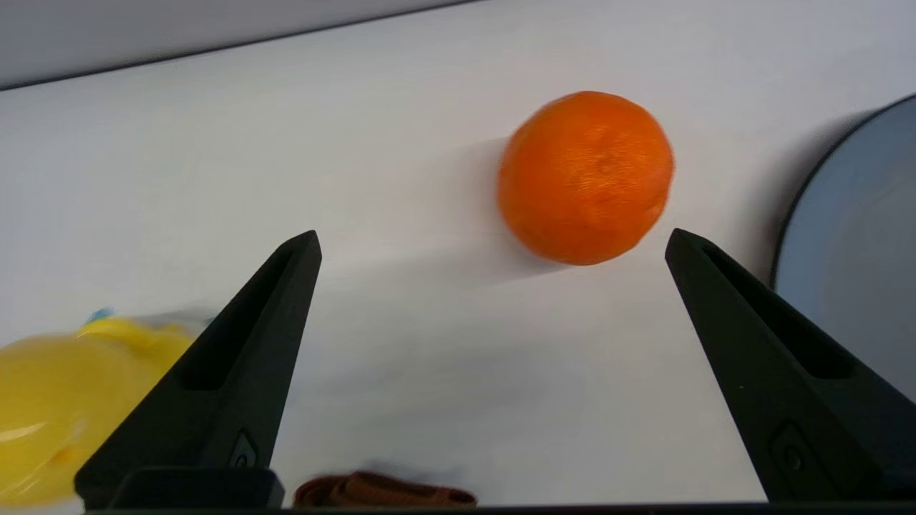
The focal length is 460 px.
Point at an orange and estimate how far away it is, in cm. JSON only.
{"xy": [587, 169], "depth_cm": 17.0}
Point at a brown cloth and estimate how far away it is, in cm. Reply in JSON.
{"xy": [363, 488], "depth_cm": 22.1}
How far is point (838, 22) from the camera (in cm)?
25.0
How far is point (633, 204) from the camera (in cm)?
17.6
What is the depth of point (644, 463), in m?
0.244
